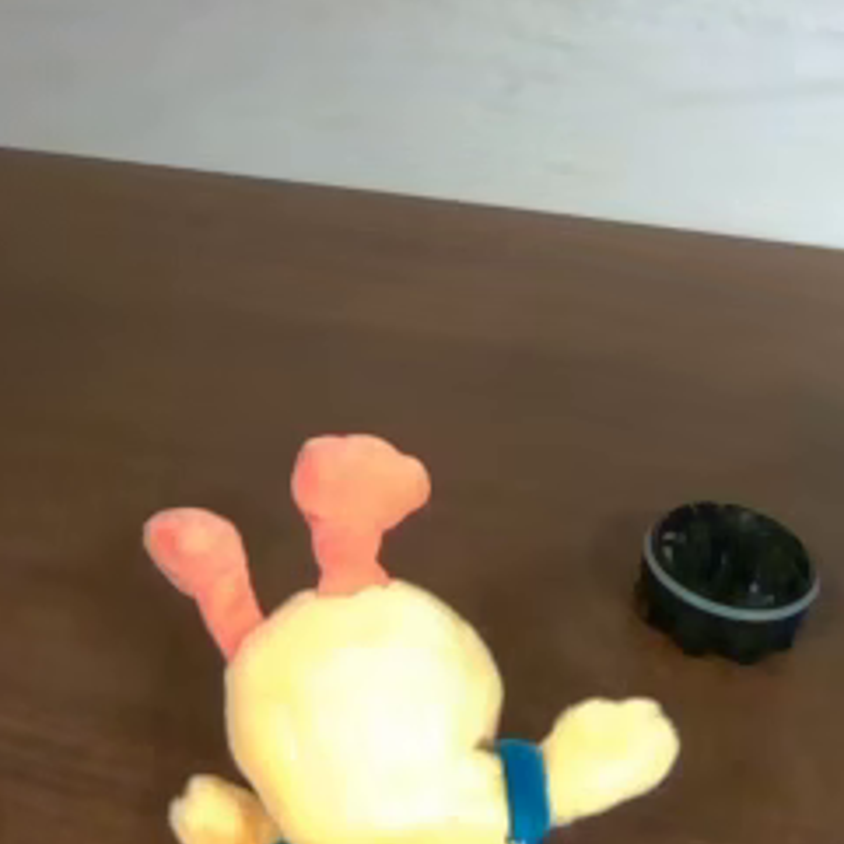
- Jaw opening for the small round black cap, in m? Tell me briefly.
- Measured across, the small round black cap comes to 0.051 m.
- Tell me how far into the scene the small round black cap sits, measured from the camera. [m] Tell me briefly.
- The small round black cap sits 0.352 m from the camera.
